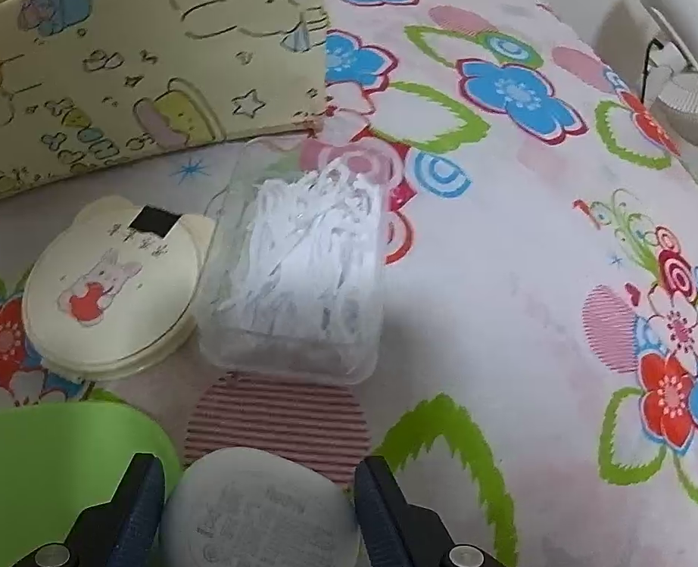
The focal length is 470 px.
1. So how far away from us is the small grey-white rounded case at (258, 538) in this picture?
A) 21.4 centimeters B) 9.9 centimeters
B
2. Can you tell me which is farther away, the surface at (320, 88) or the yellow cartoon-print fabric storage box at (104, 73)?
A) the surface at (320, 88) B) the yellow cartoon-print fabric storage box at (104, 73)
A
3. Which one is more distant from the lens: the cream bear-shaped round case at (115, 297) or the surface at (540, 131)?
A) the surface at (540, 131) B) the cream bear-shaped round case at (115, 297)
A
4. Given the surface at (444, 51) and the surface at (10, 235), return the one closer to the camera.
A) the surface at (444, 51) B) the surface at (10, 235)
B
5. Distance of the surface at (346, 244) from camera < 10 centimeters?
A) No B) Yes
A
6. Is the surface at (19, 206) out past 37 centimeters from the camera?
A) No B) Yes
A
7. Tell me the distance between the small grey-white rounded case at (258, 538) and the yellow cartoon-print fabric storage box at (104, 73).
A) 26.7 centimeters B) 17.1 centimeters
B
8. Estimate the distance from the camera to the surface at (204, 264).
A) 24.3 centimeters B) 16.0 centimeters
B
